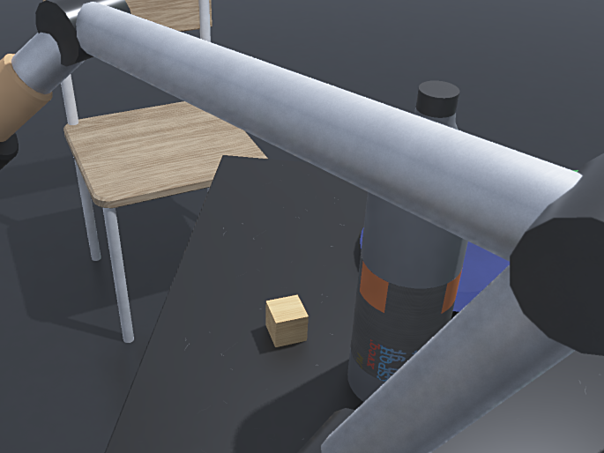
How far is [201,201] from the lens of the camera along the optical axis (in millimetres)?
2438

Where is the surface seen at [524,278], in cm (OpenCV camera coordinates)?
(8.0, 1.9, 25.7)

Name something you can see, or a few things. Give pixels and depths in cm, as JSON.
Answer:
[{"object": "cube", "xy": [287, 321], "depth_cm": 72.1}]

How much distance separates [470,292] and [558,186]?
0.565 metres

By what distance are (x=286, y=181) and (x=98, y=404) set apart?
3.230 feet

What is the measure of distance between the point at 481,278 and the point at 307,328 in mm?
233

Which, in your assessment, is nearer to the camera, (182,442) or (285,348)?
(182,442)

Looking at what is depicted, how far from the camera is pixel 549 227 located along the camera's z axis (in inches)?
9.52

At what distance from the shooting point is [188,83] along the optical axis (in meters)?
0.451

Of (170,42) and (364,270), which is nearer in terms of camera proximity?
(170,42)

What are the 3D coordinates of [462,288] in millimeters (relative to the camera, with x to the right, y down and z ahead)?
(184, 71, 819)

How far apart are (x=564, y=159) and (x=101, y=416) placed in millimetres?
1978

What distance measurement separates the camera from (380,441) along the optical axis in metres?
0.370

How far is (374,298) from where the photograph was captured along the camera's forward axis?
0.609 metres

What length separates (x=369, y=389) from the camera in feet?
2.193

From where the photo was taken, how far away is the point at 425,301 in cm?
59.3

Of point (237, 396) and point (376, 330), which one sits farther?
point (237, 396)

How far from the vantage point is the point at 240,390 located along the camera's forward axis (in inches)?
27.09
